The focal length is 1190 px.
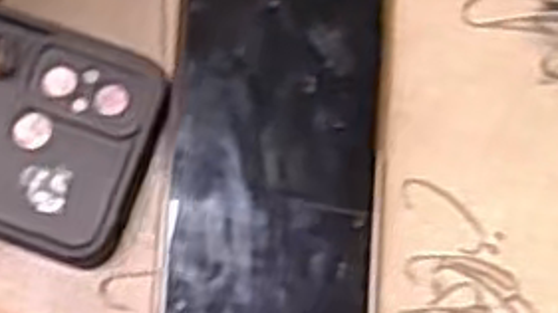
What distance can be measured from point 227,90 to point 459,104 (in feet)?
0.282

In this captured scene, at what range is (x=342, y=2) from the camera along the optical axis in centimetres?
43.7

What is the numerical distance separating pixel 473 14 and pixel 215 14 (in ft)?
0.319

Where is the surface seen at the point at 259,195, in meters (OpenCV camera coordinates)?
(-0.007, 0.014, 0.426)

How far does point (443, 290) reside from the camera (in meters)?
0.431

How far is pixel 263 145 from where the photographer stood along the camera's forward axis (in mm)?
429

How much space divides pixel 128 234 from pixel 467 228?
0.404 ft

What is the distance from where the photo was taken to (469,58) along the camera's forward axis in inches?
17.61

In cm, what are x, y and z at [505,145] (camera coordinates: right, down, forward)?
(8.3, -0.4, 44.1)

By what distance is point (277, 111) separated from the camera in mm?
431

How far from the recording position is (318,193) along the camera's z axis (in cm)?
42.6

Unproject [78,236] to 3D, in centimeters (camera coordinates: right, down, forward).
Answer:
(-7.1, 2.9, 42.1)

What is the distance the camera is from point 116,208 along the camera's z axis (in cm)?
42.6

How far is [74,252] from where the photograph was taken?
0.421 meters

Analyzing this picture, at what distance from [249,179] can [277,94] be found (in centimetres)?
3.3

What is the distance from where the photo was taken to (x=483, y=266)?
43.2 centimetres

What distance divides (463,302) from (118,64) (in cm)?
15.2

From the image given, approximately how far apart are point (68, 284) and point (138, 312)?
0.027m
